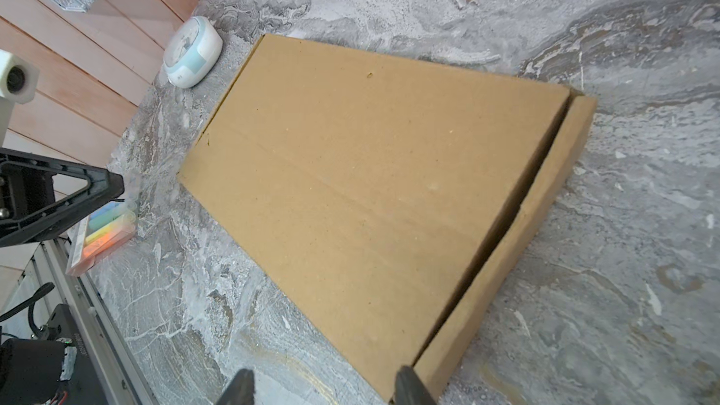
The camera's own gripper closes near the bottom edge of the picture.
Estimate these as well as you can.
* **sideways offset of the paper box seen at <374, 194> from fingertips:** 32 mm right
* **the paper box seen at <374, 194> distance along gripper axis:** 111 mm
